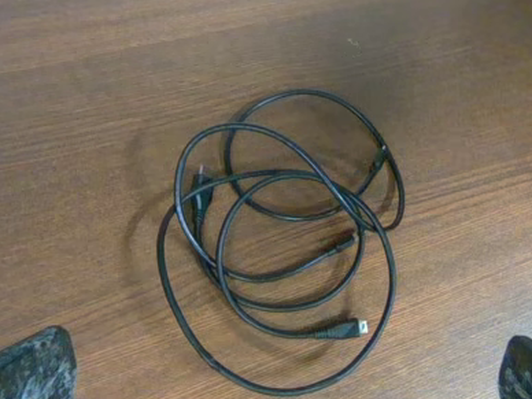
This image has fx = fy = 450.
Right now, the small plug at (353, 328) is 289 mm from the gripper tips.
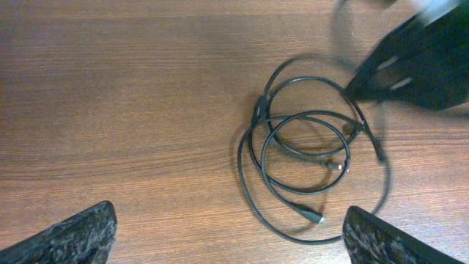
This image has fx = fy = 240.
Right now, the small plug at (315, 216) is 282 mm from the gripper tips.
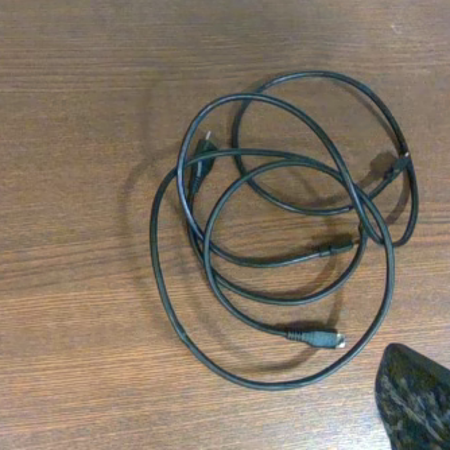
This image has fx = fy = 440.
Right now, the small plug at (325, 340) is 279 mm from the gripper tips.
